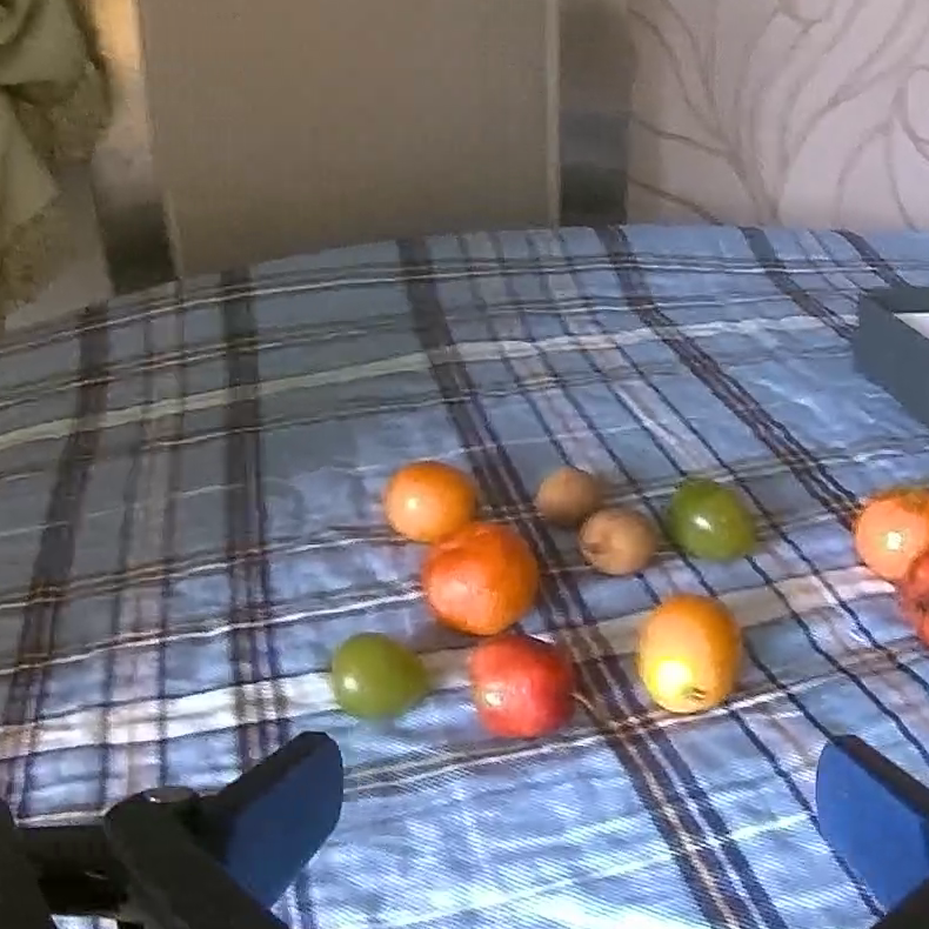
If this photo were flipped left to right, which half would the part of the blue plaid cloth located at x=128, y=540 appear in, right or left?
Right
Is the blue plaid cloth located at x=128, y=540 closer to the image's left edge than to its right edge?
Yes
